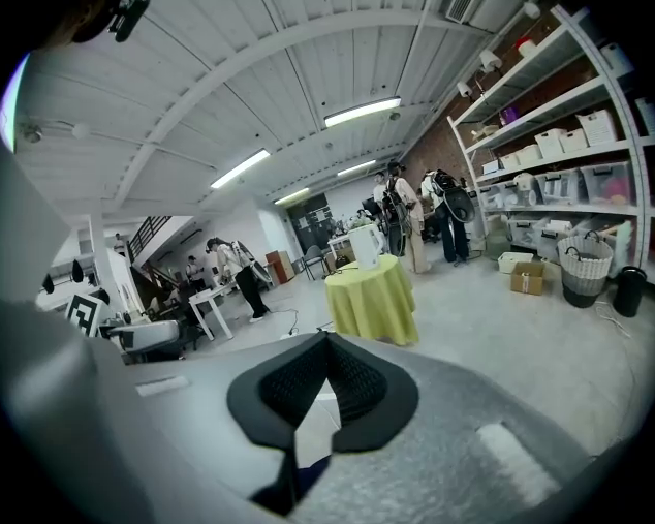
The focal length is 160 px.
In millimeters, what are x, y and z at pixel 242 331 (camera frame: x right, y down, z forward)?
(-1336, 1090, 2172)

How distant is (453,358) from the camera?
2.342ft

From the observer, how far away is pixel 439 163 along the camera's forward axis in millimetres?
2761

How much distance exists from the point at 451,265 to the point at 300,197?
15.278 ft

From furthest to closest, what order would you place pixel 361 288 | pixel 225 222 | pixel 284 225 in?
pixel 284 225 > pixel 225 222 > pixel 361 288

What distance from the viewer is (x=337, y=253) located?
331.3 cm

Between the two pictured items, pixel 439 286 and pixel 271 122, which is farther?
pixel 271 122

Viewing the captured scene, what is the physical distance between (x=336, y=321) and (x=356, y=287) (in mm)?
307

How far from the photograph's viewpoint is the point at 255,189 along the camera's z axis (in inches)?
157.94

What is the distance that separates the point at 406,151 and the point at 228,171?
4651 mm

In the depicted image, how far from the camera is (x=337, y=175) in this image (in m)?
4.596

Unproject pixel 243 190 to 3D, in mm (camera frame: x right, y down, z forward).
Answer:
(-2274, -1919, 3709)

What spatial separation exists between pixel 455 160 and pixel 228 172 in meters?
4.169

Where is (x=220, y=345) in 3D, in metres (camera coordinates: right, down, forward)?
(-1.563, 1.231, 1.879)

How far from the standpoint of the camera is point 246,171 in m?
2.875

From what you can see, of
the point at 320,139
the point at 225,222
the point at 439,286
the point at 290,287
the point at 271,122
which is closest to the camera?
the point at 439,286

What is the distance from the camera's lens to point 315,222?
517.6cm

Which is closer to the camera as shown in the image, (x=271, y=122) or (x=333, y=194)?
(x=271, y=122)

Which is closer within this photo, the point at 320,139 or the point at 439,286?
the point at 439,286

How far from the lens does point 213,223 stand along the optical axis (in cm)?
443.8

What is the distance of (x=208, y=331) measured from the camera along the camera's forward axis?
2088 millimetres

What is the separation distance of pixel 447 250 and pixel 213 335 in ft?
13.145

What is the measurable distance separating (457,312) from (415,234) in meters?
1.153
